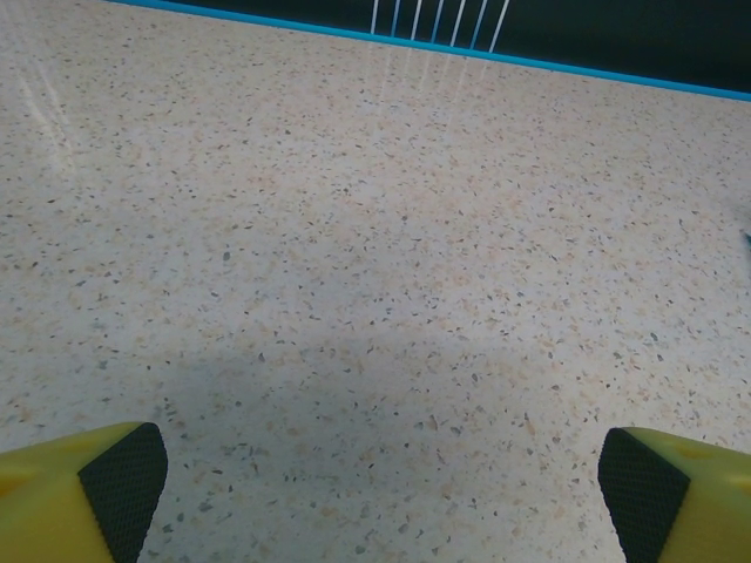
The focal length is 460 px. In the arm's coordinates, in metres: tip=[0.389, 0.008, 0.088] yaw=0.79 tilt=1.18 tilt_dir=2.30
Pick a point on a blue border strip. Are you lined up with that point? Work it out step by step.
Blue border strip: at (469, 53)
Going straight down, the gripper lands at: (345, 531)
Error right in the image ~ 0.085 m
Error up in the image ~ 0.370 m
Image right, in the arm's axes = (cos(yaw), sin(yaw)) = (cos(0.79), sin(0.79)) = (0.704, 0.710)
Image up, in the arm's axes = (-sin(yaw), cos(yaw)) = (-0.710, 0.704)
Move = error right * image right + error up * image up = 0.085 * (0.704, 0.710) + 0.370 * (-0.710, 0.704) = (-0.203, 0.321) m
Goal = tip + move = (0.389, 0.008) + (-0.203, 0.321) = (0.186, 0.329) m
Distance to move = sqrt((-0.203)**2 + 0.321**2) = 0.380 m
Lined up (within 0.02 m)? 0.380 >= 0.02, so no
